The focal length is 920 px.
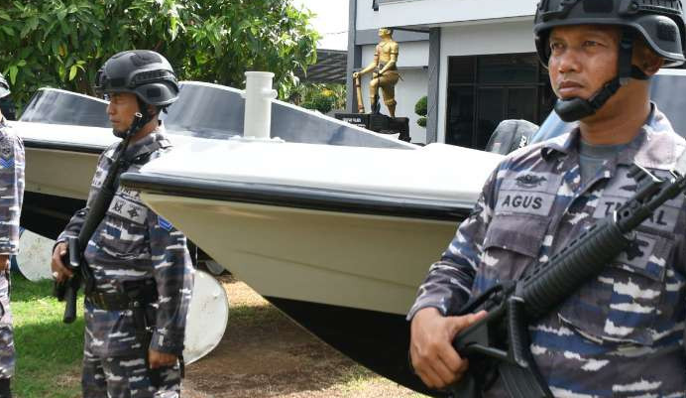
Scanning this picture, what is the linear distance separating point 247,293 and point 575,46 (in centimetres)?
612

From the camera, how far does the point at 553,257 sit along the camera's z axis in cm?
163

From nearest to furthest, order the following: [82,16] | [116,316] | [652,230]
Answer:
1. [652,230]
2. [116,316]
3. [82,16]

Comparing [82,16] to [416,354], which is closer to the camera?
[416,354]

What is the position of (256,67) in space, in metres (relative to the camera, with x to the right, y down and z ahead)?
(-0.90, -1.36, 9.53)

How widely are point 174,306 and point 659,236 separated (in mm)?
1869

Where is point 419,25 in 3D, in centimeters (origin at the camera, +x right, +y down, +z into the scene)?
(144, -326, 1730)

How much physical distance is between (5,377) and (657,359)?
3750mm

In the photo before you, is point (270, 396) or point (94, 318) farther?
point (270, 396)

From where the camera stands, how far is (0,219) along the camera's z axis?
4.45 meters

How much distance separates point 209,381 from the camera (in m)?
5.16

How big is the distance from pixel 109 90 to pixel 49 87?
4.84m

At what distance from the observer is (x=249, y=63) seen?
9.35 m

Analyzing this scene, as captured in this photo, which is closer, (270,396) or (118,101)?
(118,101)

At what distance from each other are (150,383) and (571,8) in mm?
1990

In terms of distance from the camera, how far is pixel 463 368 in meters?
1.70

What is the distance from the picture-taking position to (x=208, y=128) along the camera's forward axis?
5.96 metres

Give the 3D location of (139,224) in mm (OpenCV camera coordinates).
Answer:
(-708, 90, 3202)

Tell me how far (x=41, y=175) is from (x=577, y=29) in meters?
5.46

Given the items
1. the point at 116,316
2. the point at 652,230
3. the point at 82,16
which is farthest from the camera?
the point at 82,16

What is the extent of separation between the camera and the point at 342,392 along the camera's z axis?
500 centimetres

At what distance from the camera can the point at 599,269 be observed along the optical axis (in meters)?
1.57

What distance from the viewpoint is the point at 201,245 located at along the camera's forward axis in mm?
3512
